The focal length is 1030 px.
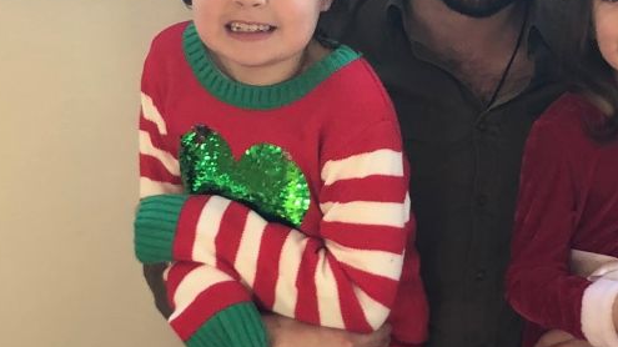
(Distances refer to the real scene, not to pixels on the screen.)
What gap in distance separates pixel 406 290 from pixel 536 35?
1.21 ft

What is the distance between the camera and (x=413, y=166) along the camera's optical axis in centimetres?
134

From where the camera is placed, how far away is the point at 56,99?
1532mm

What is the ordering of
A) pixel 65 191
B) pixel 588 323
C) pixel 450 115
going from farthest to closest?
pixel 65 191, pixel 450 115, pixel 588 323

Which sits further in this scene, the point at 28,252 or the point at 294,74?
the point at 28,252

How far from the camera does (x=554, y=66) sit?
1300mm

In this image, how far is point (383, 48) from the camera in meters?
1.34

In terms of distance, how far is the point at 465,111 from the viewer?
4.28 ft

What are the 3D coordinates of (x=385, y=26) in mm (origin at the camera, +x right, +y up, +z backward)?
(100, 192, -1337)

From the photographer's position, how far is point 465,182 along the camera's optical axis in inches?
52.0

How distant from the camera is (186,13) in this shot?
1463 millimetres

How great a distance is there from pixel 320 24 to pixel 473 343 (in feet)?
1.53

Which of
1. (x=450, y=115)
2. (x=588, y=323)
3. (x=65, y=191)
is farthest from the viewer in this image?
(x=65, y=191)

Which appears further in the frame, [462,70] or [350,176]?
[462,70]

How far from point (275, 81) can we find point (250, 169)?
0.10 m

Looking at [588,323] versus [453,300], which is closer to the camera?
[588,323]

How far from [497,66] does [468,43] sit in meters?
0.05

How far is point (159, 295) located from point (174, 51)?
31cm

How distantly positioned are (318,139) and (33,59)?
0.55 m

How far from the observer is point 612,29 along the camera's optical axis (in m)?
1.11

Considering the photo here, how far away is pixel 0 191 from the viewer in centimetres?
160

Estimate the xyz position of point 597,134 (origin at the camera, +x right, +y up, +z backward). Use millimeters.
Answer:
(331, 45, -1159)

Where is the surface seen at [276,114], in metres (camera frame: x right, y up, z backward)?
(-0.04, 0.07, -1.17)
